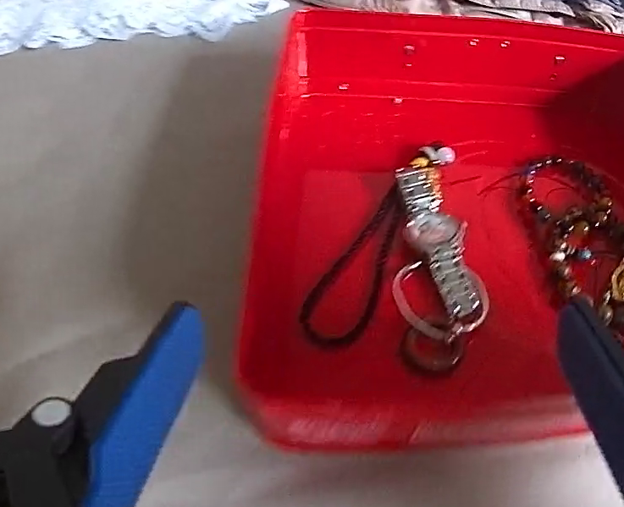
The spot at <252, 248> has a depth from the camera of 0.19 m.
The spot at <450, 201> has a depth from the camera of 0.28 m.
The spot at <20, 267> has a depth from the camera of 0.26 m.
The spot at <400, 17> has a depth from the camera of 0.28 m.
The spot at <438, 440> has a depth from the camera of 0.19 m.
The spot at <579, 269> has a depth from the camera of 0.25 m.
